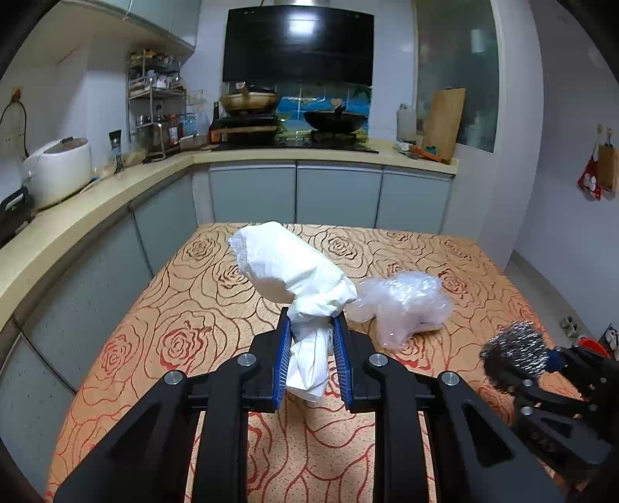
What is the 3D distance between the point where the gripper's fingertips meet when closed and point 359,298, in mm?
113

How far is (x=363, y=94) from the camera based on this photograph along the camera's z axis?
118.6 centimetres

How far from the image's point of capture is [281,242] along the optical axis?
12.5 cm

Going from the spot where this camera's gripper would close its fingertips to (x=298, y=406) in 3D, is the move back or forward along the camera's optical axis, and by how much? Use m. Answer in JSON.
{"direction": "forward", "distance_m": 0.056}

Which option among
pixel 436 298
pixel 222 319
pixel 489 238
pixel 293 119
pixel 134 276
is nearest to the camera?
pixel 436 298

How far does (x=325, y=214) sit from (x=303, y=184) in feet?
0.532

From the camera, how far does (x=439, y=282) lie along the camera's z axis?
0.710 feet

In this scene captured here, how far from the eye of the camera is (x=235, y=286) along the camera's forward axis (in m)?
0.330

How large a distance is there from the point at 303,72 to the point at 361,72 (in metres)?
0.332

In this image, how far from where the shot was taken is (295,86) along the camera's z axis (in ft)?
3.750

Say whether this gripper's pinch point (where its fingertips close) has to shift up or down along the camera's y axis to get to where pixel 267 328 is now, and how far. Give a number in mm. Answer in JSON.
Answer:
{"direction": "down", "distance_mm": 48}

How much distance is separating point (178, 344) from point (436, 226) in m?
1.190

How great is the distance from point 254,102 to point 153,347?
1043mm

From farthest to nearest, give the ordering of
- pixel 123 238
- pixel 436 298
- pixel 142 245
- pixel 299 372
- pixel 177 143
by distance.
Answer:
pixel 177 143 > pixel 142 245 > pixel 123 238 > pixel 436 298 > pixel 299 372

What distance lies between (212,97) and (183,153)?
0.505 metres

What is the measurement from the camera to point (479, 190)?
783 millimetres

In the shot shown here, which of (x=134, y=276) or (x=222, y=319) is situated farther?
(x=134, y=276)

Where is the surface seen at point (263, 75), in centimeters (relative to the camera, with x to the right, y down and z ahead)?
(-25.4, -100.7, 102.1)

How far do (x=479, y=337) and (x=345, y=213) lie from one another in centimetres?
82.6

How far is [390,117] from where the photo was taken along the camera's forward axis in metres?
1.266

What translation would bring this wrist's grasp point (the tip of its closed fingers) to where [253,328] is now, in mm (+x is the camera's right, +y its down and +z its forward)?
(-65, 48, 136)

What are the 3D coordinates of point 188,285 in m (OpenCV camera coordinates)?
(-0.180, 0.043, 0.324)

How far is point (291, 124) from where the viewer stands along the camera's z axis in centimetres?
127.7

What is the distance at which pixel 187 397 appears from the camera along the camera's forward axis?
0.062 meters

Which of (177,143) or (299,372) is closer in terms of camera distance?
(299,372)

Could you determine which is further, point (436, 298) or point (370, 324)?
point (370, 324)

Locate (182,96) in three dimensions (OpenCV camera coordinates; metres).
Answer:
(-0.752, -0.953, 1.027)
